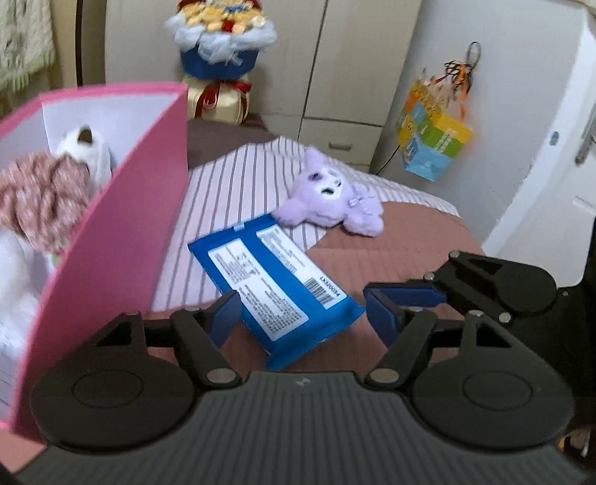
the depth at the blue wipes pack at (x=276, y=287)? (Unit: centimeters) 19.1 cm
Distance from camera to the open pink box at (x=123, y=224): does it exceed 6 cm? yes
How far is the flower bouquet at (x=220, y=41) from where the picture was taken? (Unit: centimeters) 47.1 cm
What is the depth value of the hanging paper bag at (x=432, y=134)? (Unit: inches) 23.9 in
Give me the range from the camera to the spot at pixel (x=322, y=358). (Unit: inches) 7.0 in
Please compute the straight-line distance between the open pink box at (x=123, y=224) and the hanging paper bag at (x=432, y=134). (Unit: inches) 26.8 in
